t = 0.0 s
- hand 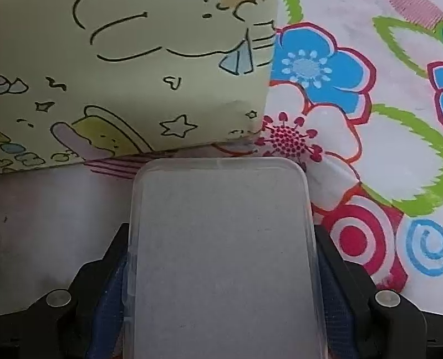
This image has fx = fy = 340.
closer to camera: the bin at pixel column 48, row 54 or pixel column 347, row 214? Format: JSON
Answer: {"answer": "bin at pixel column 48, row 54"}
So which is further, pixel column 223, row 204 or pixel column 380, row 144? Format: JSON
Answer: {"answer": "pixel column 380, row 144"}
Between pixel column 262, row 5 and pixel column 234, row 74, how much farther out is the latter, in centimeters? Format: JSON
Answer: {"answer_cm": 2.2}
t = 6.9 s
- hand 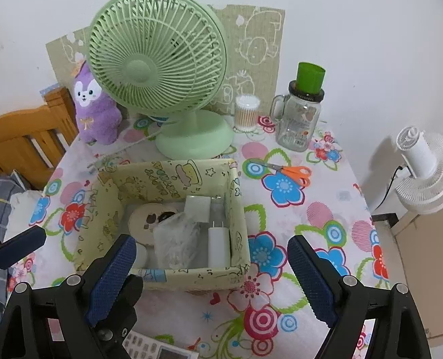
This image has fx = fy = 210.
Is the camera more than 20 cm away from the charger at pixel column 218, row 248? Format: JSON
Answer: {"answer": true}
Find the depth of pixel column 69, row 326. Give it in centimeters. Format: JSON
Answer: {"answer_cm": 4.1}
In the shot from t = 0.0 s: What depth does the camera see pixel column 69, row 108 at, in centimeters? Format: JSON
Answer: {"answer_cm": 10.7}
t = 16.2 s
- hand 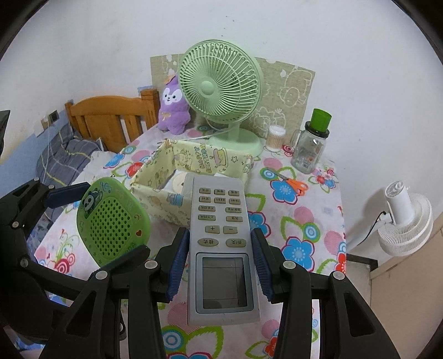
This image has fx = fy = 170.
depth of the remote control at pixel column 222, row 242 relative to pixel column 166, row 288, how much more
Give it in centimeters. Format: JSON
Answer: {"answer_cm": 4.6}
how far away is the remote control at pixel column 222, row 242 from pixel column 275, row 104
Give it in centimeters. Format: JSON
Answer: {"answer_cm": 53.5}
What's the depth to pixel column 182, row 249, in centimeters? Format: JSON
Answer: {"answer_cm": 9.9}
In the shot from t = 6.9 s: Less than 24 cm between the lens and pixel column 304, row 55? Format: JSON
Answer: {"answer": false}
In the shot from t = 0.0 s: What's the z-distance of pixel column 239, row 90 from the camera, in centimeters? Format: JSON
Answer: {"answer_cm": 11.6}
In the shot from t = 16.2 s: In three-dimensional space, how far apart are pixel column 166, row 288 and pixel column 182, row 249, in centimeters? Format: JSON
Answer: {"answer_cm": 3.4}
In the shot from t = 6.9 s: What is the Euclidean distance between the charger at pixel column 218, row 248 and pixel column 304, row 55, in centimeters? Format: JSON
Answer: {"answer_cm": 46.4}
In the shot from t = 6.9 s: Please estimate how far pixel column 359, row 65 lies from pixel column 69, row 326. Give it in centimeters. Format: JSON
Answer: {"answer_cm": 65.8}
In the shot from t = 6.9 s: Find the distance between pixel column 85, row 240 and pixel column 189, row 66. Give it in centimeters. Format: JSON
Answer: {"answer_cm": 25.2}
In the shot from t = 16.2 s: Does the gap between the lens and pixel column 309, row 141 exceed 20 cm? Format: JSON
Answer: {"answer": true}
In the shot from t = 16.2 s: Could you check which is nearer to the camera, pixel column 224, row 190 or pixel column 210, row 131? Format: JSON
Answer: {"answer": "pixel column 224, row 190"}
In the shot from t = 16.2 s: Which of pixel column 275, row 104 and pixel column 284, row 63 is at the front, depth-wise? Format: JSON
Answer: {"answer": "pixel column 284, row 63"}
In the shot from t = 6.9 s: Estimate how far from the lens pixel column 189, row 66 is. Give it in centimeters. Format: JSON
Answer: {"answer_cm": 22.9}
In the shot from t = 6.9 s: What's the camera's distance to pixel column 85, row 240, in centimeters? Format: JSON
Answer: {"answer_cm": 20.7}
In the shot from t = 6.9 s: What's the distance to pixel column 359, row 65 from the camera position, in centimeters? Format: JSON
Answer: {"answer_cm": 40.3}
